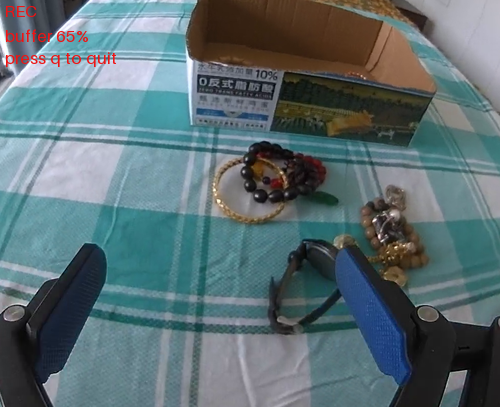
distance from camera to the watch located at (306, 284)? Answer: I'd estimate 0.239 meters.
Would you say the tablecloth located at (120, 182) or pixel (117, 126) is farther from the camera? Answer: Probably pixel (117, 126).
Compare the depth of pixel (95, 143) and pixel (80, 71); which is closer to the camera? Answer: Closer: pixel (95, 143)
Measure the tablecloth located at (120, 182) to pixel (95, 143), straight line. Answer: That's roughly 0.063 meters.
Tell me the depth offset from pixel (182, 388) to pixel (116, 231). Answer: Roughly 0.060 meters.
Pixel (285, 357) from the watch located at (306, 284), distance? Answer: The distance is about 0.061 meters.
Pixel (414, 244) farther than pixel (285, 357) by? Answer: Around 0.061 meters deeper.
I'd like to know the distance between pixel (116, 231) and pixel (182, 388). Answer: Close to 0.134 meters.
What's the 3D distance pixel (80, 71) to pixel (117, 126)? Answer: Roughly 0.142 meters.
